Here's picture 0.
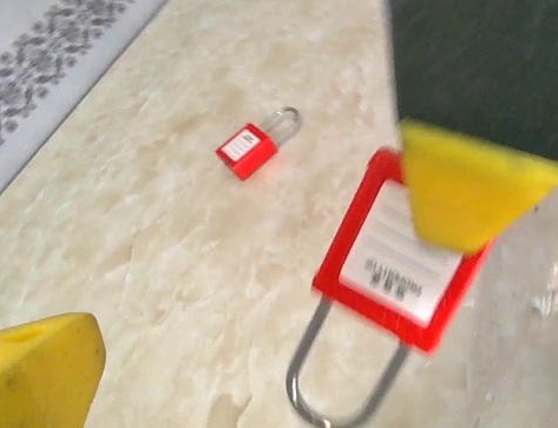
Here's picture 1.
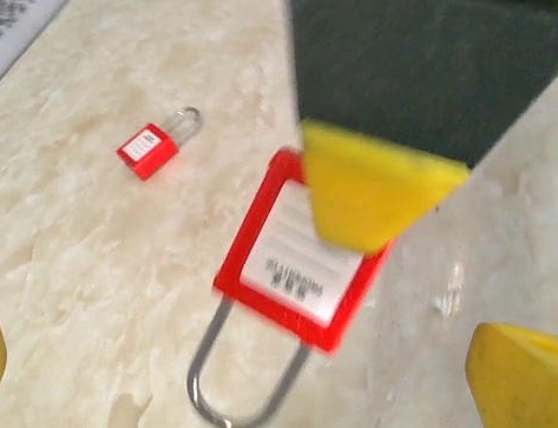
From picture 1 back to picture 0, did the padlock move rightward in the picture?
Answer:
yes
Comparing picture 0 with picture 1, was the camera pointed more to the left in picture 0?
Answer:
yes
